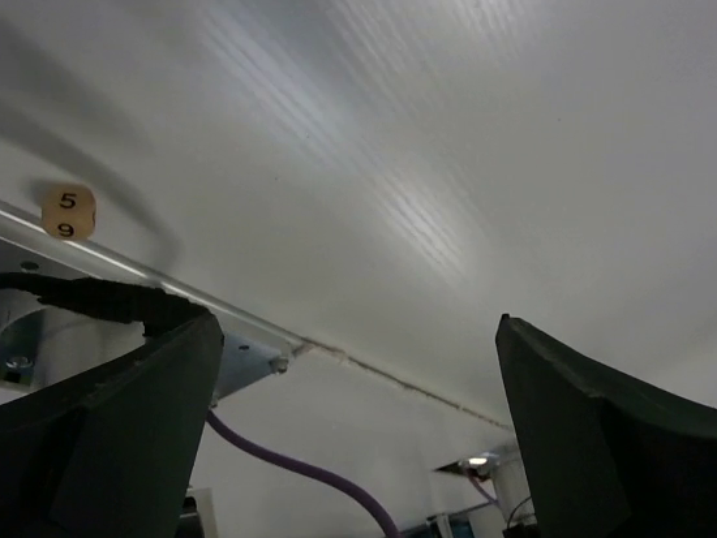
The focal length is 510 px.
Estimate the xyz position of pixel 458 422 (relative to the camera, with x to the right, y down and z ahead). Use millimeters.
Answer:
(105, 161, 534)

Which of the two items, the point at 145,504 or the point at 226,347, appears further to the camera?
the point at 226,347

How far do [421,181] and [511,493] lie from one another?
58.7 cm

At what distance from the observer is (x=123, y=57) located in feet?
0.511

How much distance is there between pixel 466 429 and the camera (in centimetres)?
55.9

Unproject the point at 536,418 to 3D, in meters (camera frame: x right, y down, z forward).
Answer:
(0.039, 0.032, 0.109)

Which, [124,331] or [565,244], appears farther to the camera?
[565,244]

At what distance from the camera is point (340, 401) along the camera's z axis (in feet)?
1.357

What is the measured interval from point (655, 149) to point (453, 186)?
10.0 cm

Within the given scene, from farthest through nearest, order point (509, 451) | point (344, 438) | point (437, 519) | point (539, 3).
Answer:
point (437, 519)
point (509, 451)
point (344, 438)
point (539, 3)

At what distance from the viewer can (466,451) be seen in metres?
0.648

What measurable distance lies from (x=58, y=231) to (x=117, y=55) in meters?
0.073

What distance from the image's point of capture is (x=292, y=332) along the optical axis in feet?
1.039

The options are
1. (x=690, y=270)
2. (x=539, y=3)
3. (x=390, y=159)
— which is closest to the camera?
(x=539, y=3)

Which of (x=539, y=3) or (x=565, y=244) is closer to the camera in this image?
(x=539, y=3)

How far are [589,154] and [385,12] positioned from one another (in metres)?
0.124

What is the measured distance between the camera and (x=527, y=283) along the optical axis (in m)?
0.320

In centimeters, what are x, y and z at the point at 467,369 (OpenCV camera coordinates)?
(9.0, 8.3, 42.0)

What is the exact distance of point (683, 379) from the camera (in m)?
0.592

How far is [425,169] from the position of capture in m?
0.219

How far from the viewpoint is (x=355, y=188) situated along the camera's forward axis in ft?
0.724

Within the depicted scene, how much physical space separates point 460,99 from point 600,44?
0.054 metres

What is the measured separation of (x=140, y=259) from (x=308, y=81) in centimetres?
11.9
